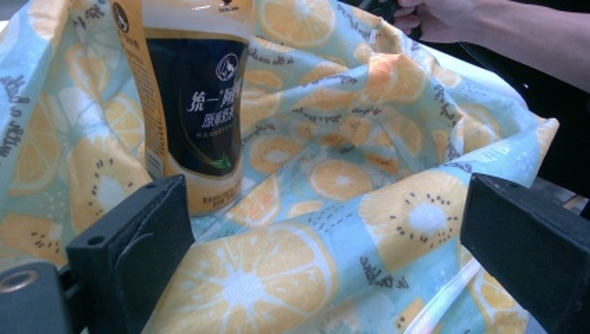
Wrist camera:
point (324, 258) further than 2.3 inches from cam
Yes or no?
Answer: yes
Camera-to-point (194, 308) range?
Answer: roughly 2.9 inches
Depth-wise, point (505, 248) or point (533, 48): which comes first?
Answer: point (505, 248)
